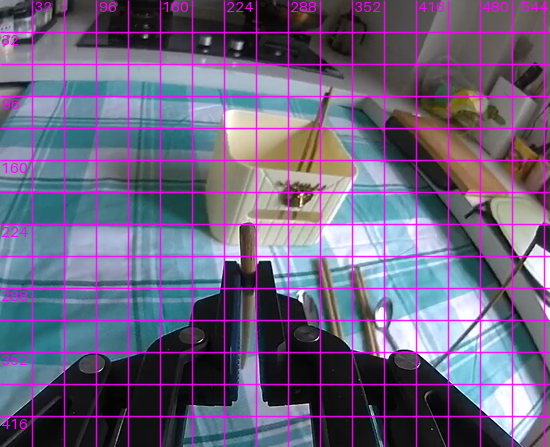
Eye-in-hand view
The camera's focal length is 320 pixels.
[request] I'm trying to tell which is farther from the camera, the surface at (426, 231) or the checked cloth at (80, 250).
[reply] The surface at (426, 231)
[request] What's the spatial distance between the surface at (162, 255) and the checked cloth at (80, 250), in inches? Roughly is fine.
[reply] 4 in
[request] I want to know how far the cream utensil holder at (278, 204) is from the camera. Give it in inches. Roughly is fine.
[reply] 15 in
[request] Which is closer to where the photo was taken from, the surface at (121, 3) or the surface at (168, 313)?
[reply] The surface at (168, 313)
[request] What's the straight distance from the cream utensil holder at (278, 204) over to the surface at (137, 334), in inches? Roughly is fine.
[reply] 8 in
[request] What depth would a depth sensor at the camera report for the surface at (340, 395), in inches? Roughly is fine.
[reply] 2 in
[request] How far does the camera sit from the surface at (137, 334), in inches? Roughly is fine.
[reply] 11 in
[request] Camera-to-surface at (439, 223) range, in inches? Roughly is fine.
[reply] 24 in
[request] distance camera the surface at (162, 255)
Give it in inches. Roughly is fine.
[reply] 14 in
